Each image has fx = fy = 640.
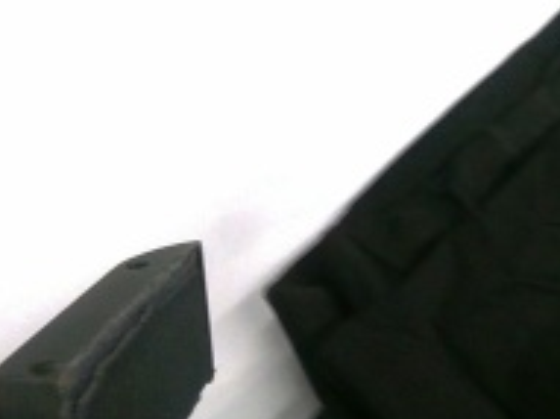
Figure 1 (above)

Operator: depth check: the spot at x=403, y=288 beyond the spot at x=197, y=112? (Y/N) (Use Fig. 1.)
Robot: N.
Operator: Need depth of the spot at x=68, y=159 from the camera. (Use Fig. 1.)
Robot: The camera is 16.3 cm from the spot at x=68, y=159.
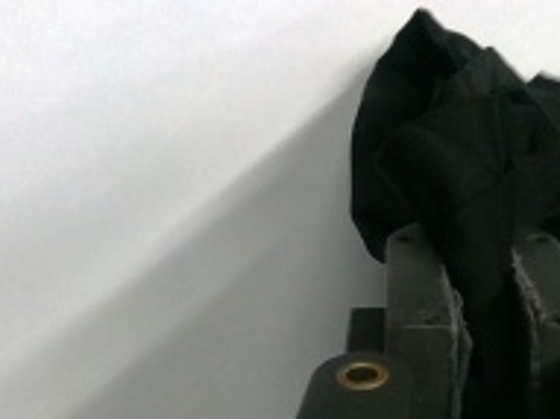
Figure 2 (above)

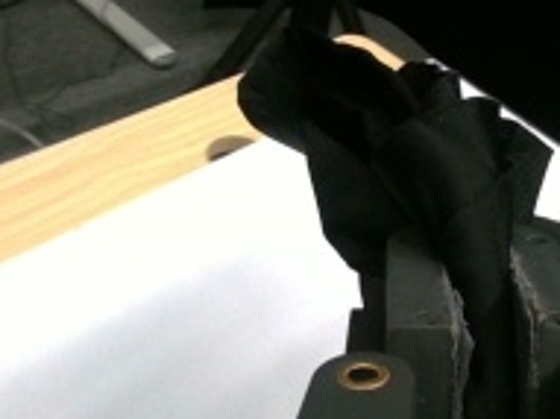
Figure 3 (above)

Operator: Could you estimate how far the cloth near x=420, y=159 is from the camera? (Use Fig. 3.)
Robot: Roughly 9.7 cm.
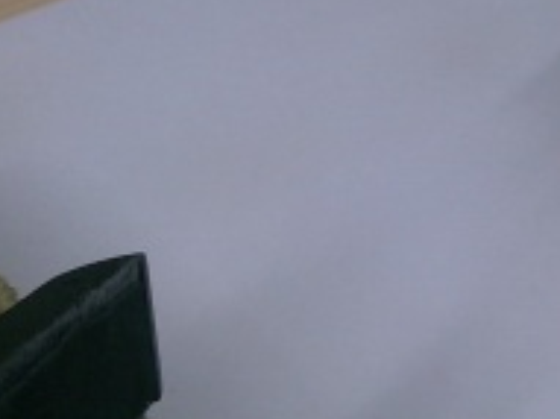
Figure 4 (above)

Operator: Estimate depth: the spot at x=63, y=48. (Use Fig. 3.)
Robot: 176.4 cm.
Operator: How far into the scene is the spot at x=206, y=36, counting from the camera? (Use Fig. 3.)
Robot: The depth is 188.9 cm.
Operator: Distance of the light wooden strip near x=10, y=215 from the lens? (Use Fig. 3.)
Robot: It's 47.7 cm away.
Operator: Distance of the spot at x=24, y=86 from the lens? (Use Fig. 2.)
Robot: Estimated at 19.9 cm.
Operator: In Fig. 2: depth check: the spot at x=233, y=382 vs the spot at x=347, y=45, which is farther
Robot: The spot at x=347, y=45 is the more distant one.
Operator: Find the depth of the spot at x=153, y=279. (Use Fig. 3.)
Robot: Somewhere near 43.4 cm.
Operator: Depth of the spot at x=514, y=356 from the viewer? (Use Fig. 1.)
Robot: Around 11.6 cm.
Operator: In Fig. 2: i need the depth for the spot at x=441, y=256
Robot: Around 9.0 cm.
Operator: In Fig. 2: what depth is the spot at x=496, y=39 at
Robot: The spot at x=496, y=39 sits about 24.1 cm away.
